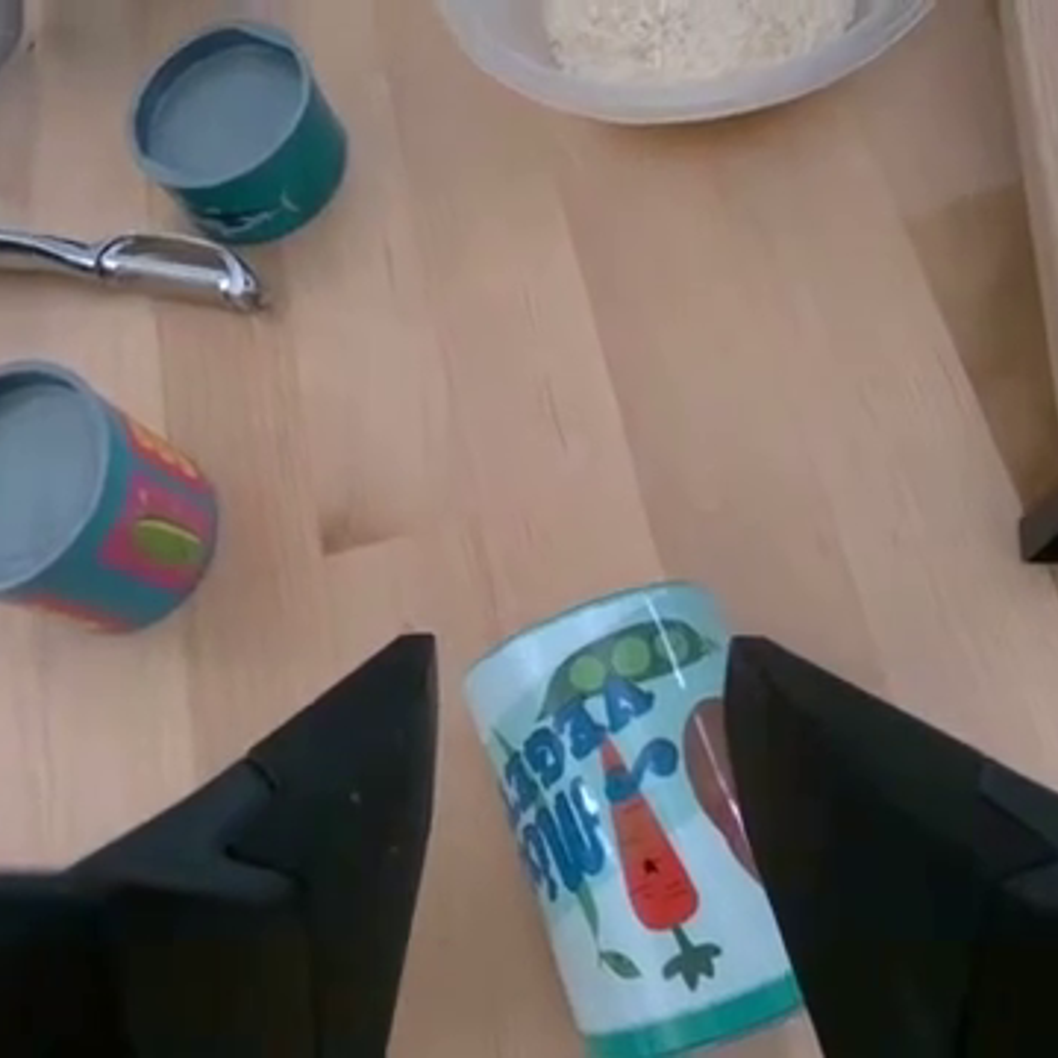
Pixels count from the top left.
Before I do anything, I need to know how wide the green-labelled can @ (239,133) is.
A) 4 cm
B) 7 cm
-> B
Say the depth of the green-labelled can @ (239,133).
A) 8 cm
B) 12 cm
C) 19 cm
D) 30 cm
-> D
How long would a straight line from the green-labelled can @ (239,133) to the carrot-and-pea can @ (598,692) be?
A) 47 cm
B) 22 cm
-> B
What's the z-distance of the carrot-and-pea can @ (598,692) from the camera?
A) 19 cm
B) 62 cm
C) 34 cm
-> A
